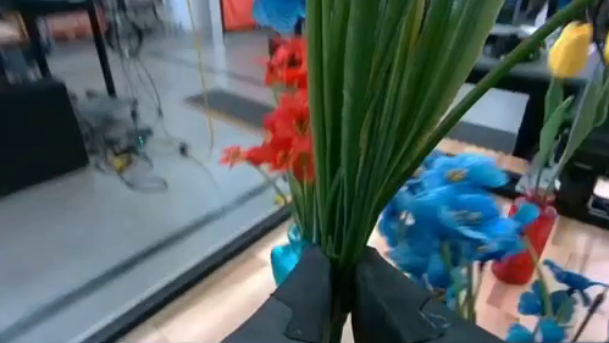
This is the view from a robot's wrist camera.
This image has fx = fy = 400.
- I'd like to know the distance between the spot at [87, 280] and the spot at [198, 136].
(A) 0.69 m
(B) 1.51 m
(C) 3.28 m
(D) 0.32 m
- (B) 1.51 m
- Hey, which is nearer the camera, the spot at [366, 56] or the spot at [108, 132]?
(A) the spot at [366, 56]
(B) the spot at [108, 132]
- (A) the spot at [366, 56]
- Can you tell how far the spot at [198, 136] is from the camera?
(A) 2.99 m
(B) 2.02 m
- (A) 2.99 m
